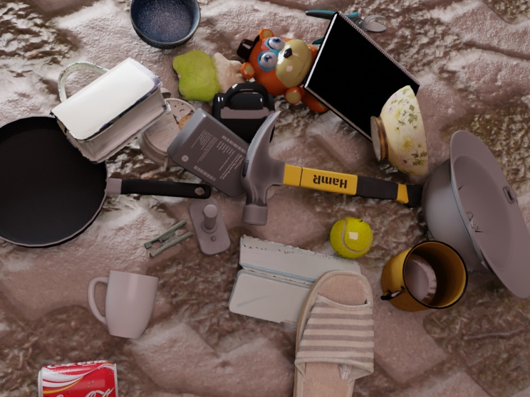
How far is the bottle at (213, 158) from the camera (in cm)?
99.3
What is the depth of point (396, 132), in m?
0.99
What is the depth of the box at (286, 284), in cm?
99.7
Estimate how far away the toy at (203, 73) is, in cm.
106.2
